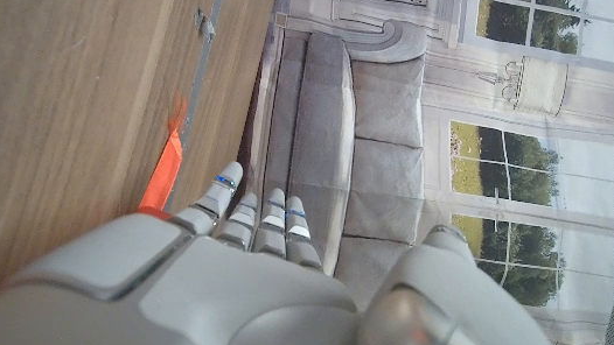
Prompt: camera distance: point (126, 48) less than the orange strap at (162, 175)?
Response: yes

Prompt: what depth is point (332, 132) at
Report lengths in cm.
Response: about 52.7 cm

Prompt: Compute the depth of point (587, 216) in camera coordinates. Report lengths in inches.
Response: about 20.9 in

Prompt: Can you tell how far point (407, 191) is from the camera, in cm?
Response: about 50.7 cm

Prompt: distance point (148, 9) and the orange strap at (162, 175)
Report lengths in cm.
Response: about 11.7 cm

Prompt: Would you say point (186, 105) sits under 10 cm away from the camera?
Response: no

